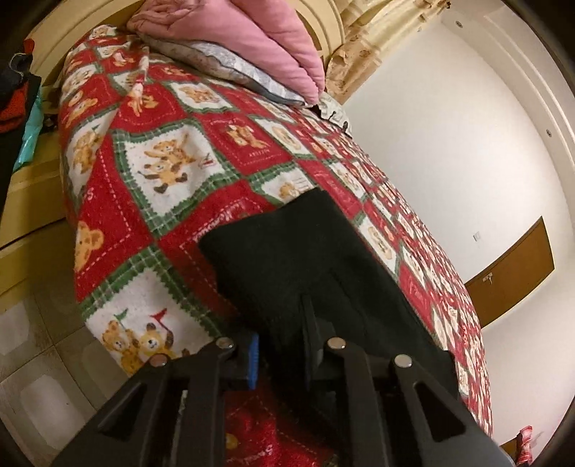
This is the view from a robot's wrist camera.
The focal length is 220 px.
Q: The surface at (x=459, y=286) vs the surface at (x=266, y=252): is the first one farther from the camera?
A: Yes
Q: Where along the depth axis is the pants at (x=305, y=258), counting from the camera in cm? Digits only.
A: 13.0
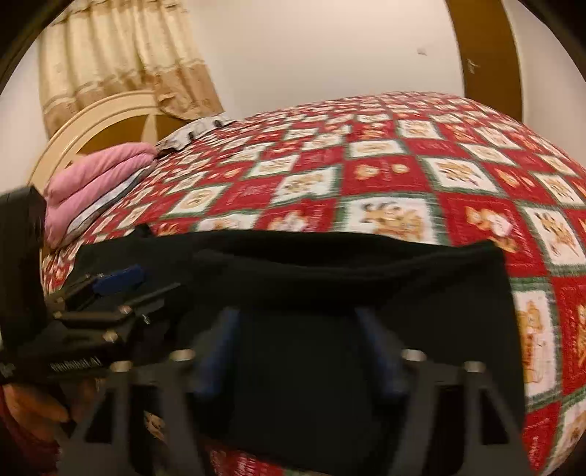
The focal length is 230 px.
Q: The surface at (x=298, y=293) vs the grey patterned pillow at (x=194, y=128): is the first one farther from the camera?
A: No
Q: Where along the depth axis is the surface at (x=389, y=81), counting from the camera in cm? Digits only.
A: 159.0
